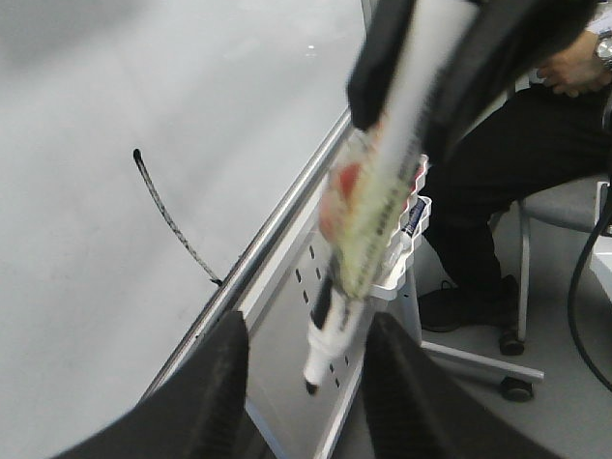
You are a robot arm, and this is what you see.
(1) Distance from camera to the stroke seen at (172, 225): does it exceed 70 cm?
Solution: no
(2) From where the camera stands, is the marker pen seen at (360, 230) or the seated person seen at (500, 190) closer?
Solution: marker pen
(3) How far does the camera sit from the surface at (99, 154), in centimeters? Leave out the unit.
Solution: 29.0
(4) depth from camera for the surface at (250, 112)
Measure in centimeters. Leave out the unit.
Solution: 41.7
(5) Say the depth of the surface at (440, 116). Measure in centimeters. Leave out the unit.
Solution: 10.7
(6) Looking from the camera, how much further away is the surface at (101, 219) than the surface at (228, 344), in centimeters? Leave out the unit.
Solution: 20.4
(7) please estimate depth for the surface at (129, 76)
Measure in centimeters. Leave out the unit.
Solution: 30.0
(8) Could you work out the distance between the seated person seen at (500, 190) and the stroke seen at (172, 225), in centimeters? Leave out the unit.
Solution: 81.1
